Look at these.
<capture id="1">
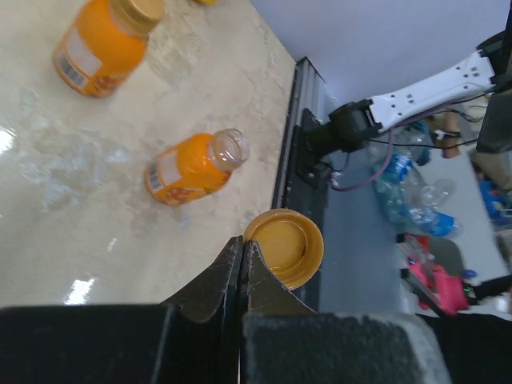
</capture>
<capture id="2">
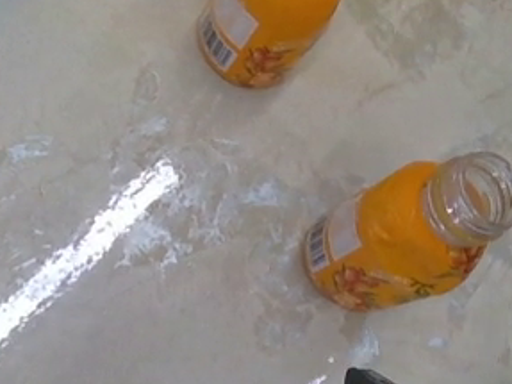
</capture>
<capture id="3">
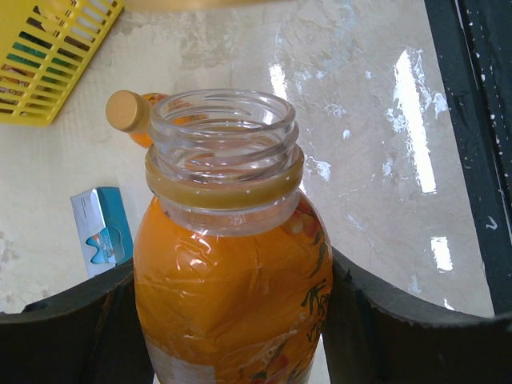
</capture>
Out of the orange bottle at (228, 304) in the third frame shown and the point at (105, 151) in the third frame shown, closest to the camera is the orange bottle at (228, 304) in the third frame shown.
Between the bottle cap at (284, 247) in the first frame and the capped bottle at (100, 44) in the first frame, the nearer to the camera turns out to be the bottle cap.
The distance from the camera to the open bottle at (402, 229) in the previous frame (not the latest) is 32.4cm.
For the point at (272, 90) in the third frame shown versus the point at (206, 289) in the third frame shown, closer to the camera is the point at (206, 289) in the third frame shown.
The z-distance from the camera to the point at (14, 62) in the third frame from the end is 27.7cm.
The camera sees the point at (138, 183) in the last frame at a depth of 43.5cm.
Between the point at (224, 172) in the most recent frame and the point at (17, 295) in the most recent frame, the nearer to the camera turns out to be the point at (224, 172) in the most recent frame.
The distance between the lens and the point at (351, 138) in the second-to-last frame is 43.7cm.
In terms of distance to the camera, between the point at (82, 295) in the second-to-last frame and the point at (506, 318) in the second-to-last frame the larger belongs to the point at (506, 318) in the second-to-last frame.
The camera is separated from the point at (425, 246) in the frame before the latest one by 32.3cm.
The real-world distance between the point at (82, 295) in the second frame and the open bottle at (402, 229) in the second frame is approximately 15.6cm.
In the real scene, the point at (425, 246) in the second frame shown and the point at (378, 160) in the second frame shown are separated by 12.5cm, point to point.
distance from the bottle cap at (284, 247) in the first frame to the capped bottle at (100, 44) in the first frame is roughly 24.4cm
